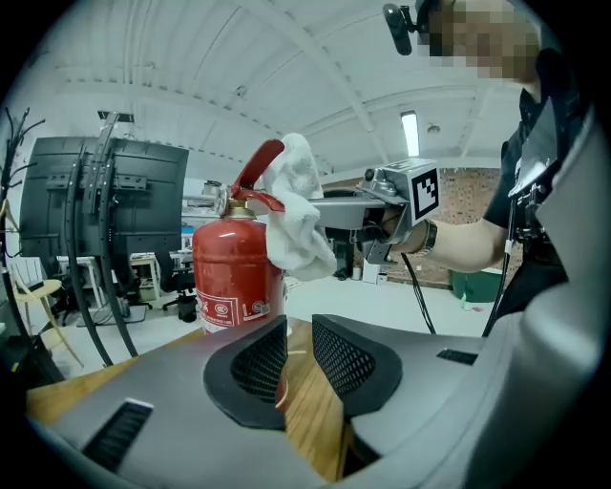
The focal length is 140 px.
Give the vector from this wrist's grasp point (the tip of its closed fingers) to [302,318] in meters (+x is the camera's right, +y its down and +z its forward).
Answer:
(0.013, 0.959, 1.582)

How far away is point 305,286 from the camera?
2750 millimetres

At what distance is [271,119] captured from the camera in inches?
75.66

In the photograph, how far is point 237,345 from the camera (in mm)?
61

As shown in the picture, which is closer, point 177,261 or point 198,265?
point 198,265

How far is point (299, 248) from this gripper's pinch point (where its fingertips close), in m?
0.059

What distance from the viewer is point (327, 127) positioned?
210.4 cm

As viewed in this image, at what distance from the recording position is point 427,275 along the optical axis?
2378mm

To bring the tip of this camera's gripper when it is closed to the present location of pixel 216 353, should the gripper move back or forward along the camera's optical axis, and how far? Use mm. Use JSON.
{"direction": "back", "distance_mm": 59}

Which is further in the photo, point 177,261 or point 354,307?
point 177,261

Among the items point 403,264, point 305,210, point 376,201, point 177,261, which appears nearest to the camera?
point 305,210

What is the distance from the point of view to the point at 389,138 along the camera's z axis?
6.960 feet

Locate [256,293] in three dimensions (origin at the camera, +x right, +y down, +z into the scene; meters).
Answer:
(-0.048, 0.060, 0.148)

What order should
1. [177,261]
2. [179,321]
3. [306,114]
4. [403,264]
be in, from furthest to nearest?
1. [403,264]
2. [177,261]
3. [306,114]
4. [179,321]

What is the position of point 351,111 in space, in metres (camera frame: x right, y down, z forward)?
(0.761, -1.896, 1.645)

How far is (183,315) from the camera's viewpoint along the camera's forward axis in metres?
1.339

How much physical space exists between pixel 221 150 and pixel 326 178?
278.1 centimetres

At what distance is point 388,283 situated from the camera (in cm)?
276.2

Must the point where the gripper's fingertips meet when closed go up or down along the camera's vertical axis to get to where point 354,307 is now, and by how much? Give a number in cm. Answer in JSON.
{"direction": "down", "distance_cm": 94.8}

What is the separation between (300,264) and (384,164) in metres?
3.765

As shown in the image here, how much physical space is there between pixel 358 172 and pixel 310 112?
1.976 metres

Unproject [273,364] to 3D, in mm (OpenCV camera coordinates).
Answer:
(-18, 86, 79)

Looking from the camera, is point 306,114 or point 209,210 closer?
point 306,114

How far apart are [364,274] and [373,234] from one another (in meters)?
3.147

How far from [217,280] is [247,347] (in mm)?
95

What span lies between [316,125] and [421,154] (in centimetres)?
226.9

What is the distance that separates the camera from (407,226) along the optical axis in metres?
0.147
